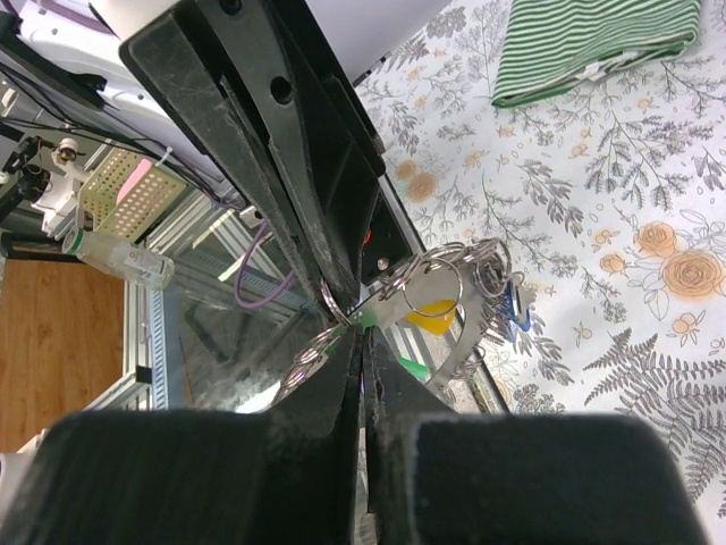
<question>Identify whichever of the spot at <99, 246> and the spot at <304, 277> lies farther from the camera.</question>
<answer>The spot at <99, 246></answer>
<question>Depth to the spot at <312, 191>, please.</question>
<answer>0.154 m</answer>
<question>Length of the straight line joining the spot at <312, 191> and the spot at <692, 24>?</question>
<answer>0.419 m</answer>
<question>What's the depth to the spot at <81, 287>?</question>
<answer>2.127 m</answer>
